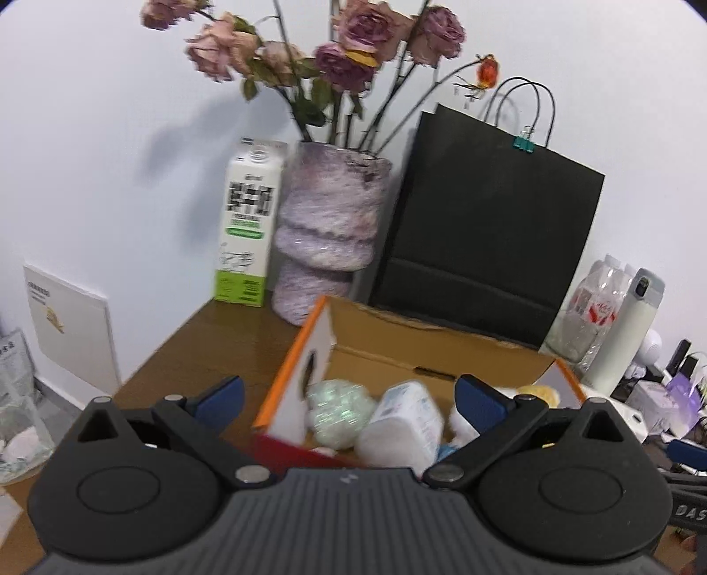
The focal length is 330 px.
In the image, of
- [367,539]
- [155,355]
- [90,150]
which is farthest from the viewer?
[90,150]

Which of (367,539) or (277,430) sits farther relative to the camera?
(277,430)

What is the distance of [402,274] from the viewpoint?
41.0cm

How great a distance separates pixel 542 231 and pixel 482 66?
0.756ft

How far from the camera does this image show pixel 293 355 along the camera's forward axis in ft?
0.88

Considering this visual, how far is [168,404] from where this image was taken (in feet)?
0.28

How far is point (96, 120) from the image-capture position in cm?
46.1

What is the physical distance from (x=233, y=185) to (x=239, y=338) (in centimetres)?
19.7

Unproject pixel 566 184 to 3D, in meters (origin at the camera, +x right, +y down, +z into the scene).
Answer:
(0.279, -0.146, 0.344)

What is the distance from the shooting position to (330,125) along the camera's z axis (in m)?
0.34

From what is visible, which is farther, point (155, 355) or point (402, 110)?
point (402, 110)

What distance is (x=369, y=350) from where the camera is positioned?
1.366ft

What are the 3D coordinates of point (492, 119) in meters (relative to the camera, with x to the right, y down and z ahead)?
(0.216, -0.271, 0.418)

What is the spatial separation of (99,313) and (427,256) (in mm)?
752

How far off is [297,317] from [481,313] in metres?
0.25

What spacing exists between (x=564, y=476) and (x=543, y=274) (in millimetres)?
402

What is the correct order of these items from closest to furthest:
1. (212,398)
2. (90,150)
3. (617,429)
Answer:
1. (617,429)
2. (212,398)
3. (90,150)

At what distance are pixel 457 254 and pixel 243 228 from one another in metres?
0.28

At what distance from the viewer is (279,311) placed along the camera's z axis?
18.07 inches

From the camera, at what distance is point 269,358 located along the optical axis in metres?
0.37

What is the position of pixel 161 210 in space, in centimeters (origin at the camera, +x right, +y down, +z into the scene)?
(-35.4, -16.1, 52.8)

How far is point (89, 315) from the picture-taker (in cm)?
64.2
